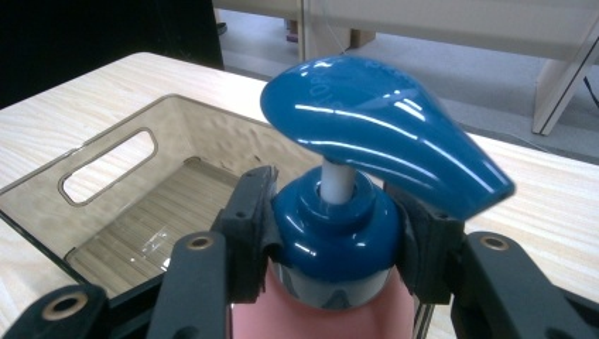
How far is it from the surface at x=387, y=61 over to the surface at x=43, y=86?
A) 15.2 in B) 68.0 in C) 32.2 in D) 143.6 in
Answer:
B) 68.0 in
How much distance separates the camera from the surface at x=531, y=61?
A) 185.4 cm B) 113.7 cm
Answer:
A) 185.4 cm
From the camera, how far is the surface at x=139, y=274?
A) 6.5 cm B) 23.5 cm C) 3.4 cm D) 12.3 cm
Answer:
B) 23.5 cm
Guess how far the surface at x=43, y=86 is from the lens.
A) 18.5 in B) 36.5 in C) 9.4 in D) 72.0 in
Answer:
B) 36.5 in
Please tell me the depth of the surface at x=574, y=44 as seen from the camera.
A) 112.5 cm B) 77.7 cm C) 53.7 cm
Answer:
A) 112.5 cm
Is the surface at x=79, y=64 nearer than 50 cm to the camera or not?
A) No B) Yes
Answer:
A) No
